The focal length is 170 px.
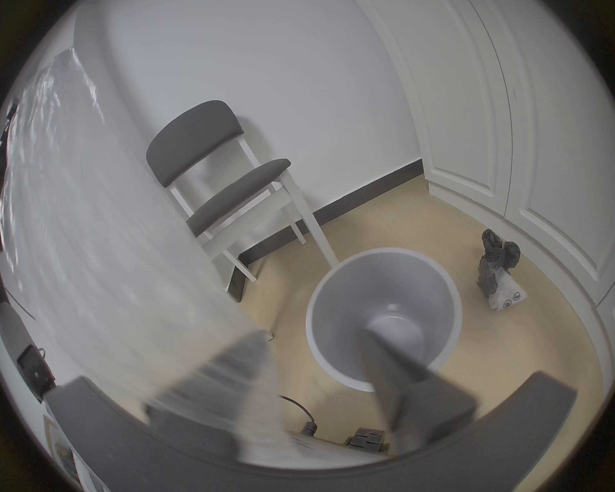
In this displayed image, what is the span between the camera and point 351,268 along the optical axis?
313 millimetres

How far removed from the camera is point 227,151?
64.6 cm

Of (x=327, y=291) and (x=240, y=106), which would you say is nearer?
(x=327, y=291)

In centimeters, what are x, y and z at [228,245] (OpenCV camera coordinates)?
(-18.1, -0.5, 35.3)

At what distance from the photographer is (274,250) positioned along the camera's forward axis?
0.966 metres

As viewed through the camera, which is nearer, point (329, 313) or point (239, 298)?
point (329, 313)

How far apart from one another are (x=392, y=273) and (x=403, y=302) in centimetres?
10.0

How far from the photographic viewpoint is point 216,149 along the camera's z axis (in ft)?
1.749

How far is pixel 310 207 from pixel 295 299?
486 millimetres

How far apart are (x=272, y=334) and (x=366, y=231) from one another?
571 millimetres

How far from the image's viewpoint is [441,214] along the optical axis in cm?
55.5

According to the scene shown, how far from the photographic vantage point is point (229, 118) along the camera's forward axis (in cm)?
49.2

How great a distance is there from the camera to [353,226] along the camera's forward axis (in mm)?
784

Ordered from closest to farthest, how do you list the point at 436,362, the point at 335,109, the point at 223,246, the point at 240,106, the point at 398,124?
the point at 436,362 < the point at 223,246 < the point at 240,106 < the point at 335,109 < the point at 398,124

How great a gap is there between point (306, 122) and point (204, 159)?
0.504 metres

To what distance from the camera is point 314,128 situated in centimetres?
65.0

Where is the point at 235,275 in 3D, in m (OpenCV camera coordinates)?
(-0.387, 0.151, 0.830)

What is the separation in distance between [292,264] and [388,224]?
47.4cm

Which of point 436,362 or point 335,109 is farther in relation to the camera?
point 335,109

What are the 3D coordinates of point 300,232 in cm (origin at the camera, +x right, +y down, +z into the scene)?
(-3.9, -7.3, 83.6)

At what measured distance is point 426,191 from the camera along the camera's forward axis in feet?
2.305

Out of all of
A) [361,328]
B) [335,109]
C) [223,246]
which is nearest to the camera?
[223,246]

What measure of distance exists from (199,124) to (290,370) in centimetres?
89.8
